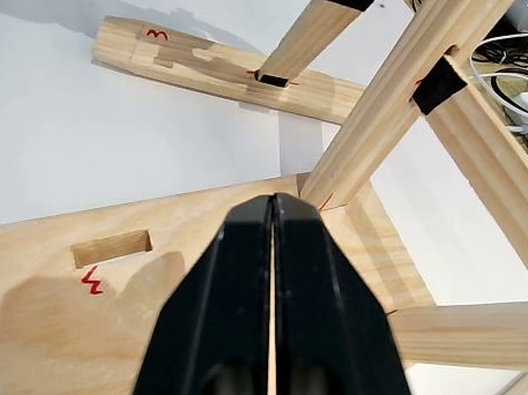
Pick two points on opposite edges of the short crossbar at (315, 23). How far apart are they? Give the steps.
True span ≈ 2.8 cm
Opposite edges: (300, 12), (334, 38)
Span in the image = √((334 − 300)² + (38 − 12)²) = 43 px
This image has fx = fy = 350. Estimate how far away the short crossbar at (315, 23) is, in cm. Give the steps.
Distance from the camera = focal length × true span / span in the image = 350 × 2.8 / 43 = 22.8 cm
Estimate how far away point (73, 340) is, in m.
0.153
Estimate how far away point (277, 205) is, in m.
0.093
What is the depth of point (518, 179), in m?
0.145
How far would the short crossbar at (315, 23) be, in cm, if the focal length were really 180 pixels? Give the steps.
Distance from the camera = focal length × true span / span in the image = 180 × 2.8 / 43 = 11.7 cm
